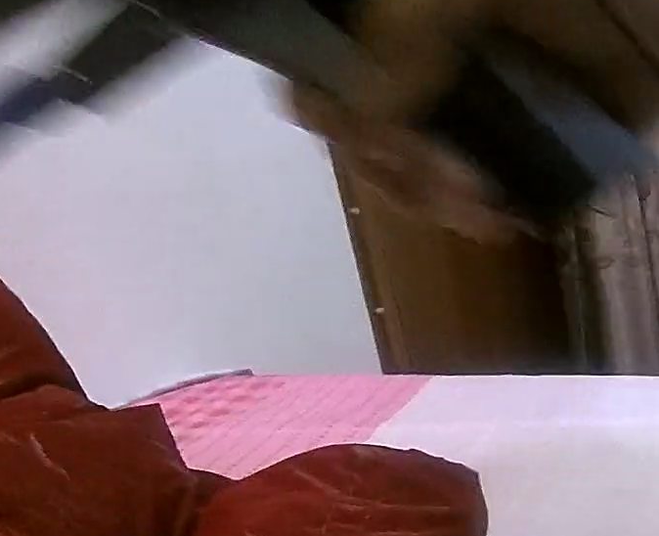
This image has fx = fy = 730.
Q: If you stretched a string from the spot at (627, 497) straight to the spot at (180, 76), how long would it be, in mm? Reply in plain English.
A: From the spot at (627, 497) to the spot at (180, 76) it is 609 millimeters.
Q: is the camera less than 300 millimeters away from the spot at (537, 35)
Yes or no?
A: yes
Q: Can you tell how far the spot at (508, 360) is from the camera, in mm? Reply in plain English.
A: The spot at (508, 360) lies at roughly 1137 millimeters from the camera.
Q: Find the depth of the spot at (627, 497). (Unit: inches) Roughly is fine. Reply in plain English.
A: The distance between the lens and the spot at (627, 497) is 11 inches.
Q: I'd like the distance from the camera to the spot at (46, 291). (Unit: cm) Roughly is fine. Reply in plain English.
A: Measured from the camera, the spot at (46, 291) is 60 centimeters away.
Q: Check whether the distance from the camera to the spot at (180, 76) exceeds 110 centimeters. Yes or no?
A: no
